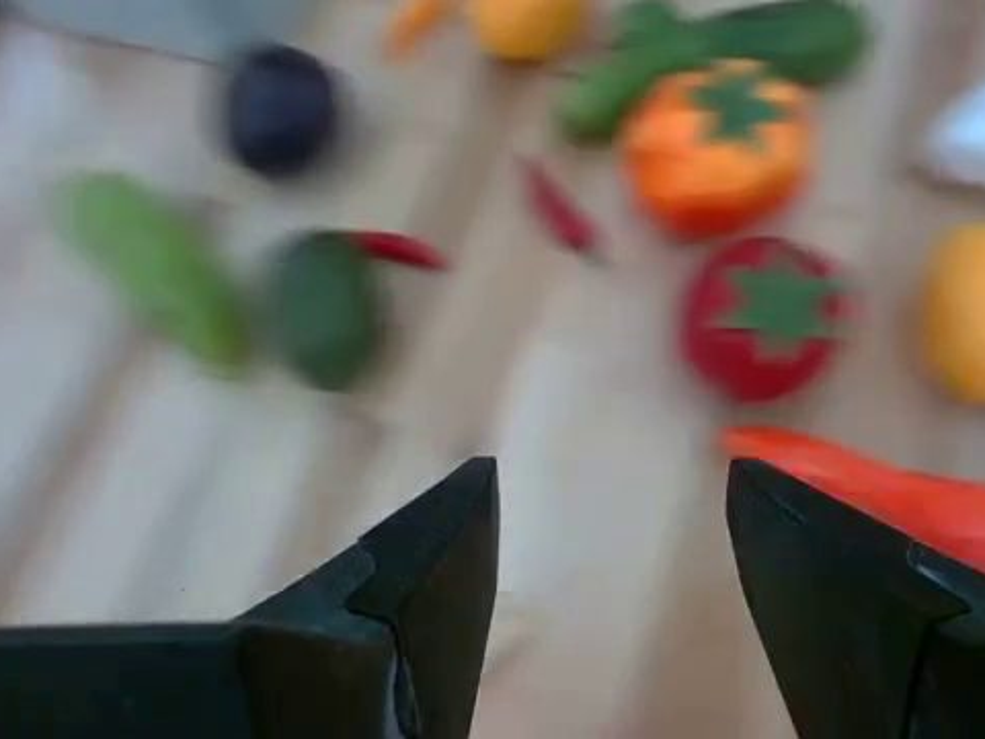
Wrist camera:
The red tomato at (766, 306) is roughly 2.3 inches across.
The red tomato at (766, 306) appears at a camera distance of 9.6 inches.
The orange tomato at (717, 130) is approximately 3.2 inches in width.
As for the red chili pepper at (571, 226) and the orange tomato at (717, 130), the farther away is the red chili pepper.
